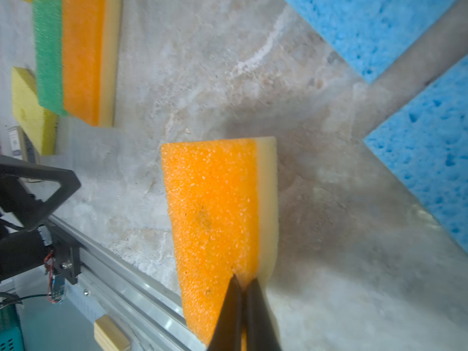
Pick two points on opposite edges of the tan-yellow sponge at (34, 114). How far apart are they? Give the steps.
Actual span ~ 13.4 cm
Endpoints: (11, 76), (54, 147)
Span in the image = sqrt((54 - 11)**2 + (147 - 76)**2) = 83 px
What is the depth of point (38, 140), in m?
0.296
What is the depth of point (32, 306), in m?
0.486
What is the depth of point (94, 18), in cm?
17.8
